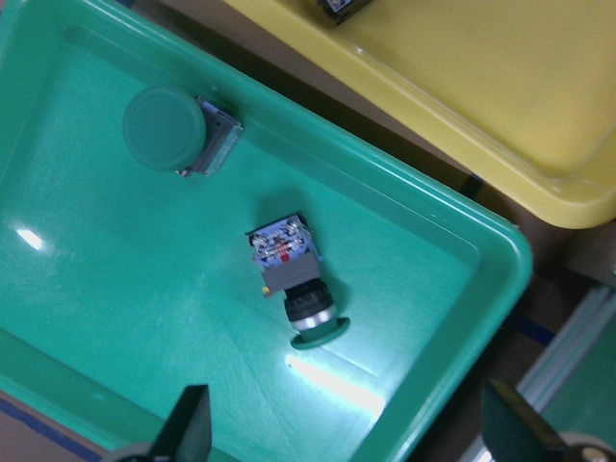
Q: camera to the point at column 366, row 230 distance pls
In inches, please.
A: 10.8
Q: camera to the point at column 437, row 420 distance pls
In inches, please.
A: 11.5
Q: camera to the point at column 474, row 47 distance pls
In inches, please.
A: 9.9
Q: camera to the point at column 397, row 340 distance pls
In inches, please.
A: 11.2
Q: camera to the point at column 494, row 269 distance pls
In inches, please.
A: 10.3
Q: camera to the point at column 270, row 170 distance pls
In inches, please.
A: 10.8
